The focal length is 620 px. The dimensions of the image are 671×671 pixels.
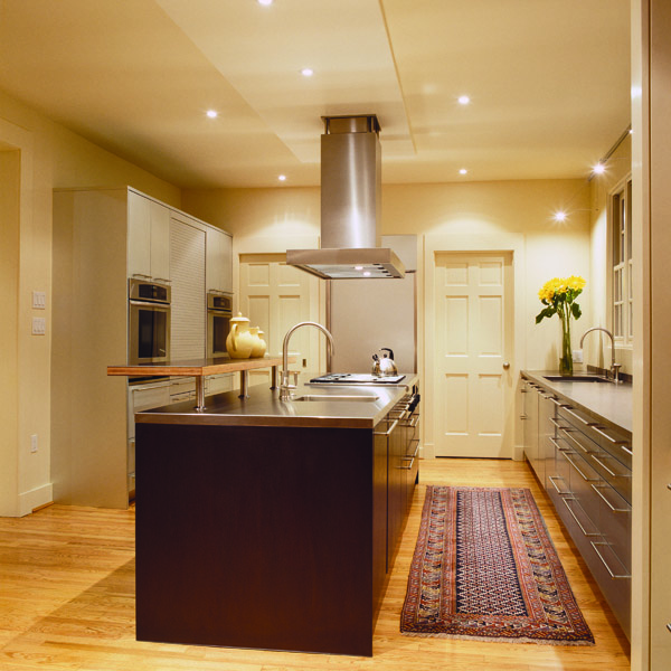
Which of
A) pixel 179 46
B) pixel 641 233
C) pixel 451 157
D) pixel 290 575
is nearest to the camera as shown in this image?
pixel 641 233

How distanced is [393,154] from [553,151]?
1.44 m

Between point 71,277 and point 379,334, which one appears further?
point 379,334

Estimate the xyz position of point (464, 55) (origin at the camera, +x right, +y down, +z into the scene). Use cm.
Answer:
(71, -153, 340)

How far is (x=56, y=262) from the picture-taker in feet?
14.4

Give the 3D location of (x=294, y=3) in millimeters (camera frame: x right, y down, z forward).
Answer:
(-163, -1323, 2486)

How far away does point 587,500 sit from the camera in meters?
2.83

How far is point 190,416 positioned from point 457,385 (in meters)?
4.22

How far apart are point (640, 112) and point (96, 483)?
3.99 metres

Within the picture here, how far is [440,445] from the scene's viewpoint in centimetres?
619

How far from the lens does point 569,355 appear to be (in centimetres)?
538

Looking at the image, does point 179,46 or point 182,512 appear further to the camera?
point 179,46

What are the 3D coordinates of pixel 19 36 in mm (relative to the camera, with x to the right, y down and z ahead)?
(-1612, -1526, 3180)

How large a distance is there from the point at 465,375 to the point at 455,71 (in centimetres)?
328

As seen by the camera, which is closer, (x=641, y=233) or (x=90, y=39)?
(x=641, y=233)

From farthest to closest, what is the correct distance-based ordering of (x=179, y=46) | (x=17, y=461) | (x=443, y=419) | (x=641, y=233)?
(x=443, y=419), (x=17, y=461), (x=179, y=46), (x=641, y=233)

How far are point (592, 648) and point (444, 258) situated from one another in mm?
4302

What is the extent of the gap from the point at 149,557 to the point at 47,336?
8.09ft

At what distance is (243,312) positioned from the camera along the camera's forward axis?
256 inches

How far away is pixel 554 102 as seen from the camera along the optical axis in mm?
4070

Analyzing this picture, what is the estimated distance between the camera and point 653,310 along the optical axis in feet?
5.83

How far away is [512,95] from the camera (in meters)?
3.96

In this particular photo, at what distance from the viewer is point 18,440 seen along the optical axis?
13.3 ft
